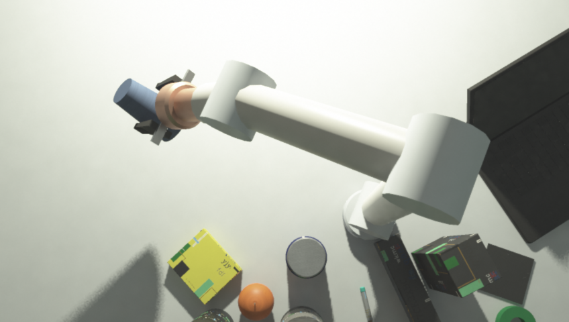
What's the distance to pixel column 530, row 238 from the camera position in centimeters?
98.1 cm.

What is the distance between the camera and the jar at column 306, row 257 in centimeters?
86.6 cm.

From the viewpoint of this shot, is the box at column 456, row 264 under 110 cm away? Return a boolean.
True

